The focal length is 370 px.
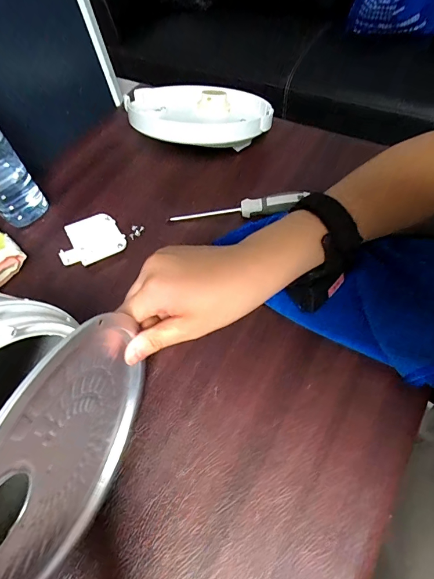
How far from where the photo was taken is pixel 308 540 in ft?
0.949

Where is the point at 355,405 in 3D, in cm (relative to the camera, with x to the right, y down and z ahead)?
(12.8, 10.6, 33.5)

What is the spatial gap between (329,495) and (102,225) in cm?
40.2

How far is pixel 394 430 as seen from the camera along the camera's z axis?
32.0 cm

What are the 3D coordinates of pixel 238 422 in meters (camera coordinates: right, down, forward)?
(0.020, 0.125, 0.344)

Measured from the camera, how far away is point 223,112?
580 millimetres

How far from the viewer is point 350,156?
57.7 centimetres

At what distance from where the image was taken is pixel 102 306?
1.434ft

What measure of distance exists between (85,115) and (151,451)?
0.580m

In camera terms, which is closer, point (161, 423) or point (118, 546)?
point (118, 546)

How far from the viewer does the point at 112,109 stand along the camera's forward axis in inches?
25.52

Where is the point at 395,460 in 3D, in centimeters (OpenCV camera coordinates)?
(15.3, 14.6, 31.1)

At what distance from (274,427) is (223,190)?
15.86 inches

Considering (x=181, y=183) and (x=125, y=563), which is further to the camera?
(x=181, y=183)

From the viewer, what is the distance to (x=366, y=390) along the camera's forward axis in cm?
33.9

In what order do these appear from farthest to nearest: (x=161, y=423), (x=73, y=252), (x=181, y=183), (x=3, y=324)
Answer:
1. (x=181, y=183)
2. (x=73, y=252)
3. (x=161, y=423)
4. (x=3, y=324)

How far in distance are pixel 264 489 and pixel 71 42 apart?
2.179 feet

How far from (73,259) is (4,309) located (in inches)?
10.11

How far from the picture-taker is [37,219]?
1.746 ft

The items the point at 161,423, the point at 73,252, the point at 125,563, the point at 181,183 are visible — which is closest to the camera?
the point at 125,563

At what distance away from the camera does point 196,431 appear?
342mm

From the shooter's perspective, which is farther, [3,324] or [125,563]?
[125,563]

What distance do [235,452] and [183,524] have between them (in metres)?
0.072
